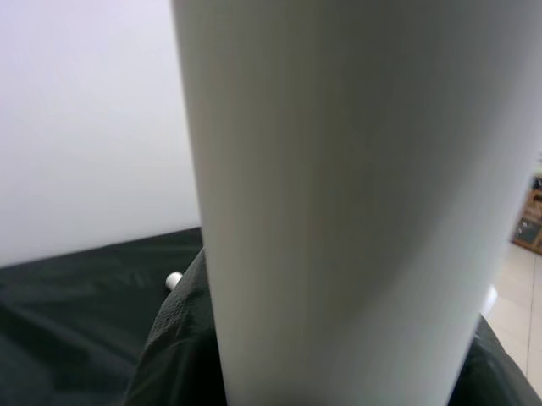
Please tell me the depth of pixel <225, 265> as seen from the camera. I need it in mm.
61

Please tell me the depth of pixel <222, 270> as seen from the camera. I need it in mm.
62

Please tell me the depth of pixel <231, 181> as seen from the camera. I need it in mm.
54

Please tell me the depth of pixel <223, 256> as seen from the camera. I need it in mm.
61

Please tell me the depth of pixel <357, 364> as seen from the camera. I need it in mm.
57

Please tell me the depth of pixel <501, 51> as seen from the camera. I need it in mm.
41

